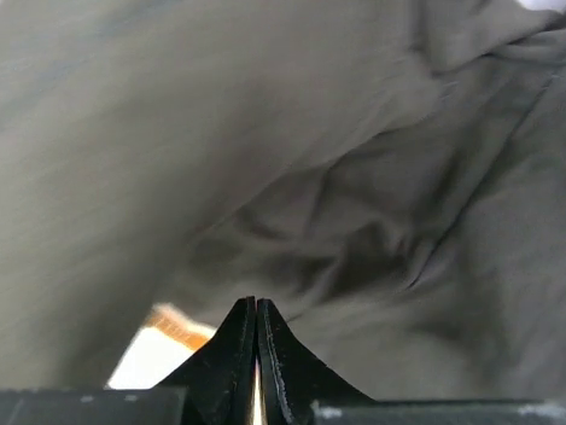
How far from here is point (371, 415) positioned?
0.105 ft

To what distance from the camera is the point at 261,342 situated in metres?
0.104

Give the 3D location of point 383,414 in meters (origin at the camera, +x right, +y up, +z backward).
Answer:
(0.007, -0.014, -0.032)

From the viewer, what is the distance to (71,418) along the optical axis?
3.1cm

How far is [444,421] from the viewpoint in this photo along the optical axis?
0.032m

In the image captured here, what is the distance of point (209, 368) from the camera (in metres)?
0.087

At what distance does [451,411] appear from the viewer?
33 mm

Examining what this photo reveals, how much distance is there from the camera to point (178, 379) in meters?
0.082

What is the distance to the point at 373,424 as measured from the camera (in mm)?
32

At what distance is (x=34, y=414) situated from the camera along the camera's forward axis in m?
0.031
